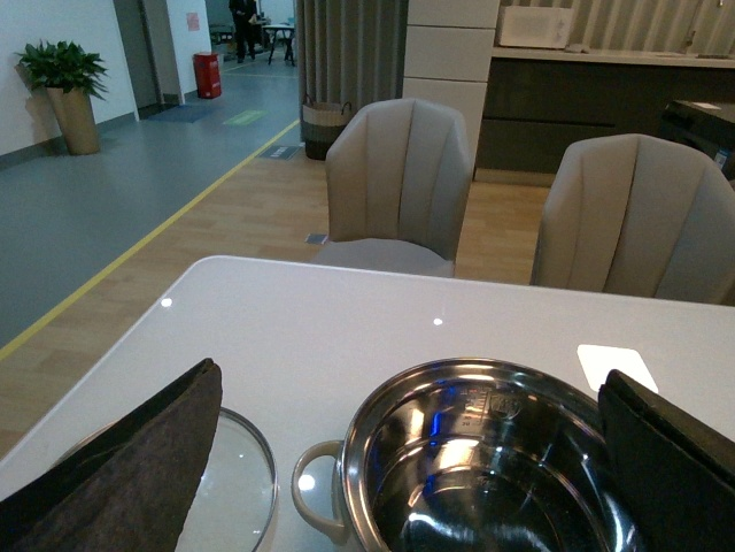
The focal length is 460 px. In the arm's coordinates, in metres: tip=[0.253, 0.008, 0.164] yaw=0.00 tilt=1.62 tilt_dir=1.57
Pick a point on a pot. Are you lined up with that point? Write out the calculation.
Pot: pixel (494, 461)
Going straight down, the gripper lands: below the picture
Gap right in the picture ≈ 0.120 m
Gap up in the picture ≈ 0.220 m
Picture right, in the arm's axes = (cos(yaw), sin(yaw)) = (cos(0.00), sin(0.00)) = (1.000, 0.000)
Picture up, in the arm's axes = (-sin(yaw), cos(yaw)) = (0.000, 1.000)
Move = gap right * picture right + gap up * picture up = 0.120 * (1.000, 0.000) + 0.220 * (0.000, 1.000) = (0.120, 0.220) m
New position = tip + move = (0.253, 0.008) + (0.120, 0.220) = (0.373, 0.228) m
Length of the move = sqrt(0.120^2 + 0.220^2) = 0.251 m
Lined up (within 0.02 m)? 0.251 >= 0.02, so no
